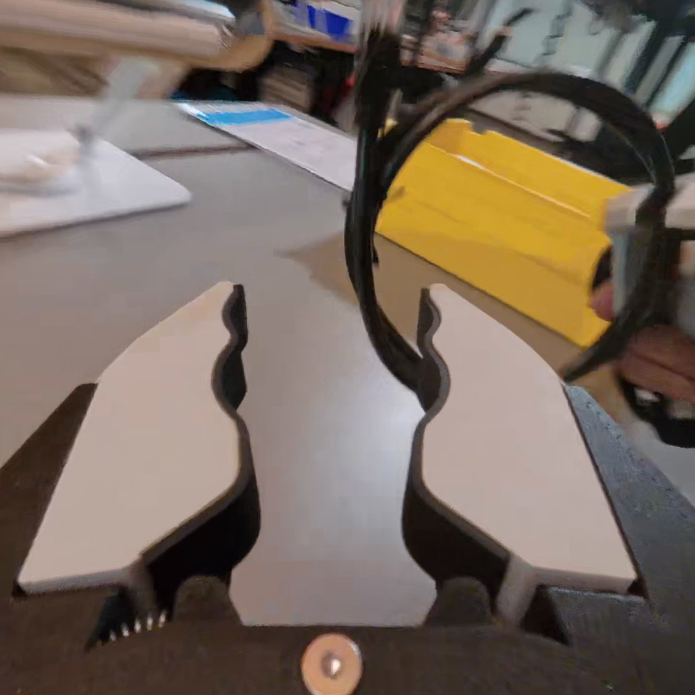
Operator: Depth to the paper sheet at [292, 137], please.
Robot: About 71.2 cm
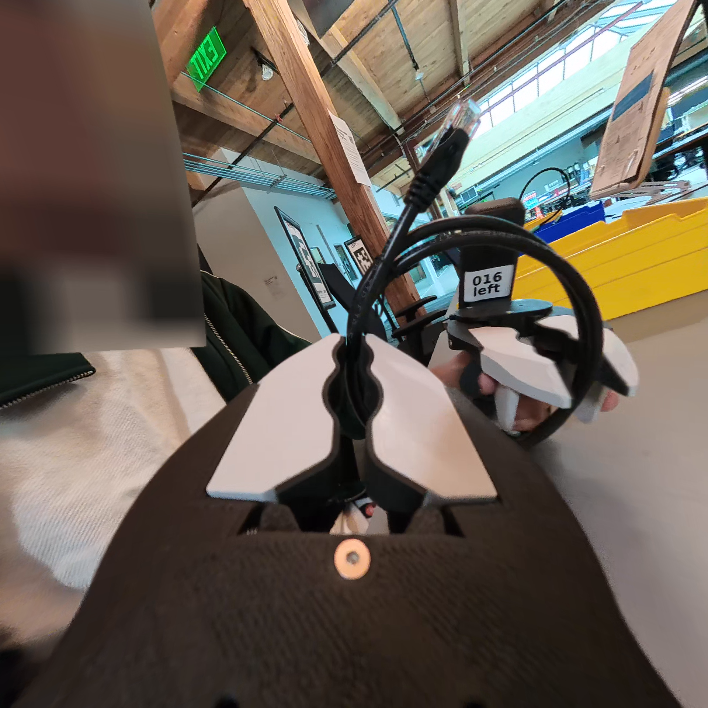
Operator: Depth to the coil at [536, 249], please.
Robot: About 12.0 cm
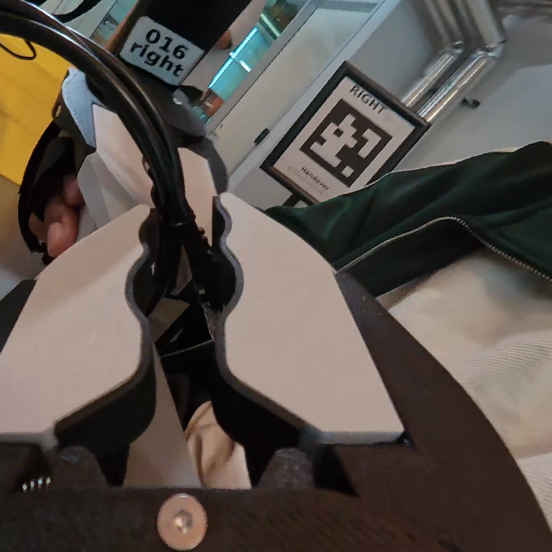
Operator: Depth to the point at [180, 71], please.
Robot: About 22.7 cm
